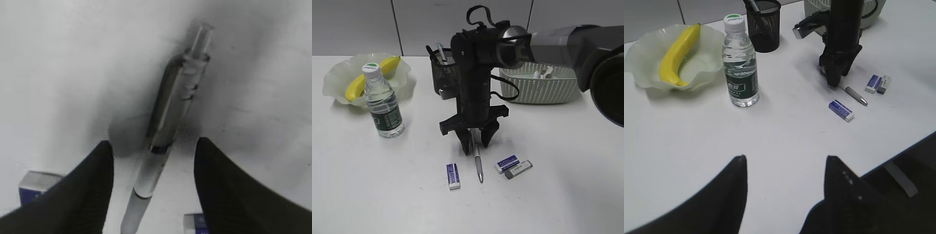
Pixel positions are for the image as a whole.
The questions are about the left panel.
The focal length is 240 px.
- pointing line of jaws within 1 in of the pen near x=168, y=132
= Yes
